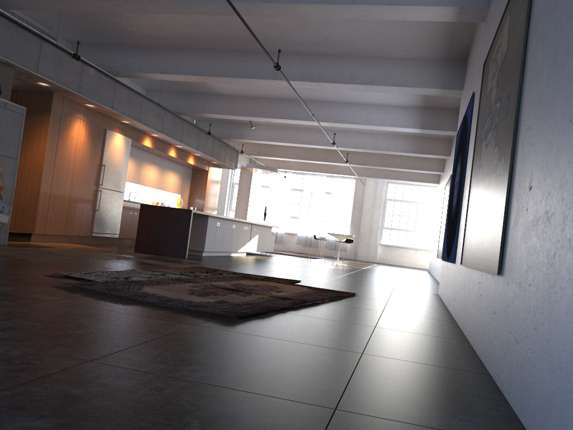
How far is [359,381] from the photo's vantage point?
2.41 m

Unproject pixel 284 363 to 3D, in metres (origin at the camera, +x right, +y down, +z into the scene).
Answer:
(-0.12, 0.71, 2.56)

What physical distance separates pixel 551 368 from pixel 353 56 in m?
7.83

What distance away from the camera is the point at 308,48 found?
8665 mm

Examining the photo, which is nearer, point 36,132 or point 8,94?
point 8,94

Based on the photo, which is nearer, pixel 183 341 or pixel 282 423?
pixel 282 423

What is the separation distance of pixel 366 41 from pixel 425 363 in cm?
637

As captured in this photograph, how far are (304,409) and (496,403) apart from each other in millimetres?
976

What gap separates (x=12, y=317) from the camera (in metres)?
2.85

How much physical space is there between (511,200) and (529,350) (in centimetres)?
108

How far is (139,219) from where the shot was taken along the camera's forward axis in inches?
397

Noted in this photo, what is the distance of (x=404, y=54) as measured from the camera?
27.5 ft

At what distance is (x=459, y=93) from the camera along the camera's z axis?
852 centimetres

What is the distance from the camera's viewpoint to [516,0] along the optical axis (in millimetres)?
3495

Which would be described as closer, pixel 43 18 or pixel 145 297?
pixel 145 297

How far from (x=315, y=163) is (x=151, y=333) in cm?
1812

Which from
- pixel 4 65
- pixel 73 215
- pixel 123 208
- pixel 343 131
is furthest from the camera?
pixel 343 131

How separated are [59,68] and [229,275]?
4.73 m

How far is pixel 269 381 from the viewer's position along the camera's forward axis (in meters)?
2.22

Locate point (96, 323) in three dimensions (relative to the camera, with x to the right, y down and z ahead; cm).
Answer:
(-126, 58, 296)

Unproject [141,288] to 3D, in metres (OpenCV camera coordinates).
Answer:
(-1.50, 0.56, 4.47)

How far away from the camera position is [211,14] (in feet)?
21.6

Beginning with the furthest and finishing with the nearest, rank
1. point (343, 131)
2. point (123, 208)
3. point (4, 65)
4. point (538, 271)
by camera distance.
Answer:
point (343, 131) > point (123, 208) > point (4, 65) > point (538, 271)
